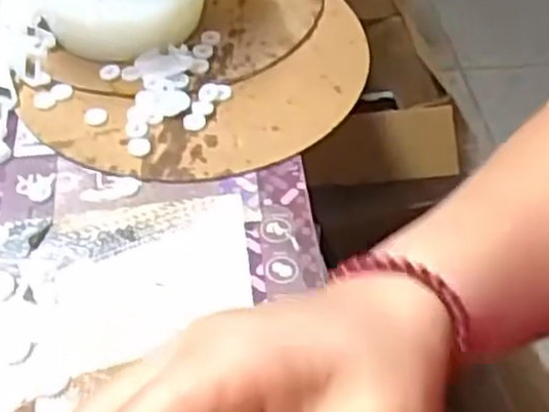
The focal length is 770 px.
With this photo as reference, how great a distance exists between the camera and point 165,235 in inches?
16.26

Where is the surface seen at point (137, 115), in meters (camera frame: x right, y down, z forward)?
(-0.083, -0.055, 0.464)

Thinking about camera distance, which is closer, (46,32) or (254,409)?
(254,409)

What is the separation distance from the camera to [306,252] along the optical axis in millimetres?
406

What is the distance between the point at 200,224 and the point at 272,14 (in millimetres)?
188

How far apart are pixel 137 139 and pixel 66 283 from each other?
10.2 cm

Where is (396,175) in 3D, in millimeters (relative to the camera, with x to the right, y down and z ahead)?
(206, -52, 1323)

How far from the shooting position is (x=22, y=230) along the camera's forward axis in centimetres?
41.1

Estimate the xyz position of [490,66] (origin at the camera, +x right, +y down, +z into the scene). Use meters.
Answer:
(0.421, -0.275, 1.538)

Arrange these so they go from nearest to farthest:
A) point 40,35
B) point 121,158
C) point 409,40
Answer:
1. point 121,158
2. point 40,35
3. point 409,40

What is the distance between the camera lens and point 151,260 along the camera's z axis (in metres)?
0.402

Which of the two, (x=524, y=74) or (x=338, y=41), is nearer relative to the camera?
(x=338, y=41)

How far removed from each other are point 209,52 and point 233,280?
17.8 centimetres

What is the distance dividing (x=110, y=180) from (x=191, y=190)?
1.89 inches

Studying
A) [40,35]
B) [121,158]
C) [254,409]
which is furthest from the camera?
[40,35]

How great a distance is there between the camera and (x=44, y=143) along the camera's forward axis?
1.497 feet

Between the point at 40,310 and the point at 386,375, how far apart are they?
0.729 ft

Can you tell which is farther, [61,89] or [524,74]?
[524,74]

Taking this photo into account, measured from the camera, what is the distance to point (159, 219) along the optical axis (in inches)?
16.50

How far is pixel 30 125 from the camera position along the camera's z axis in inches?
18.36

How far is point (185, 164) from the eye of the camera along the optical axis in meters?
0.442

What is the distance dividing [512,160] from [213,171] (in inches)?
7.03

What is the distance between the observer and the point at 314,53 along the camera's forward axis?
1.689 ft
